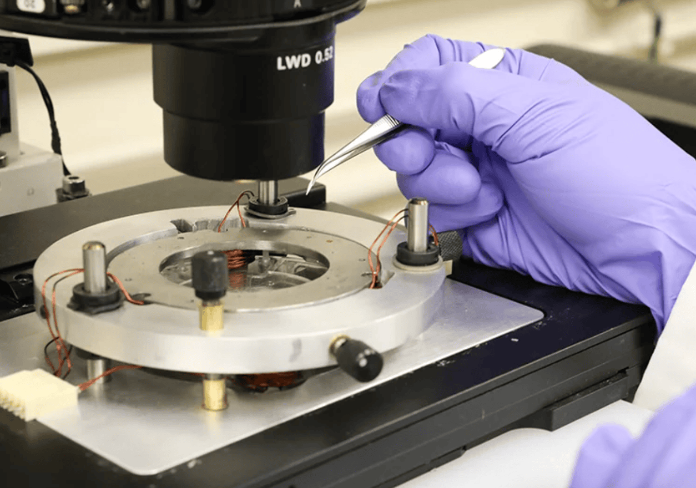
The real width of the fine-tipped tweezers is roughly 10 millimeters.
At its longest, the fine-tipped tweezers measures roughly 117 millimeters.
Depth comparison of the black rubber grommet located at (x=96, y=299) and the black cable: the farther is the black cable.
